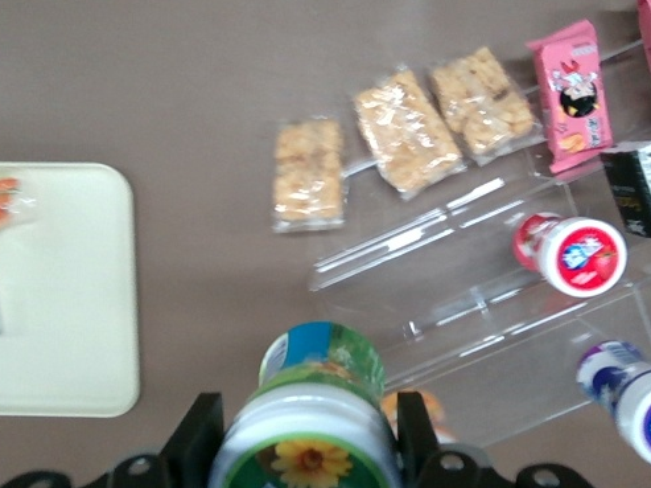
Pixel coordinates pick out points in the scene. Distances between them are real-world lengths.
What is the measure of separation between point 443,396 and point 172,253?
1.058ft

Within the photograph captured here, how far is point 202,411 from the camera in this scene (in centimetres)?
13.3

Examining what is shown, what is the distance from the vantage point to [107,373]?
550 mm

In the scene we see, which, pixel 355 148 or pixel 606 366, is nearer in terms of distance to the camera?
pixel 606 366

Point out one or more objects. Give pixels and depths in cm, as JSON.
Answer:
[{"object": "red-lidded bottle", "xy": [573, 253], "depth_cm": 34.6}, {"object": "gum", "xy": [303, 466], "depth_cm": 13.4}]

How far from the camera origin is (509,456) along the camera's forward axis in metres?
0.542

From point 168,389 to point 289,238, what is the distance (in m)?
0.210

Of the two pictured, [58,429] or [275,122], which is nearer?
[275,122]

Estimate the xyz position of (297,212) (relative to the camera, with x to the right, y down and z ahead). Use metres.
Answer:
(-0.025, -0.029, 0.468)

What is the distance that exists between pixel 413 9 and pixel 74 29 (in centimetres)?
34.0

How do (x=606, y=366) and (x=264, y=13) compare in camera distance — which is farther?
(x=264, y=13)

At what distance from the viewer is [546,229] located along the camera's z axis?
37.3 cm

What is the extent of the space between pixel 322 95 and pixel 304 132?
4.8cm

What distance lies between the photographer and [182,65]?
0.511 meters

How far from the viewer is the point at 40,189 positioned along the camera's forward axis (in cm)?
53.1

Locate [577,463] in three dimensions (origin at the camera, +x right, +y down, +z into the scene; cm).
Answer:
(27.3, 23.8, 54.0)

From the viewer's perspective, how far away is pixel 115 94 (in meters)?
0.519

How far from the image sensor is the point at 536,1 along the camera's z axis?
0.484 meters
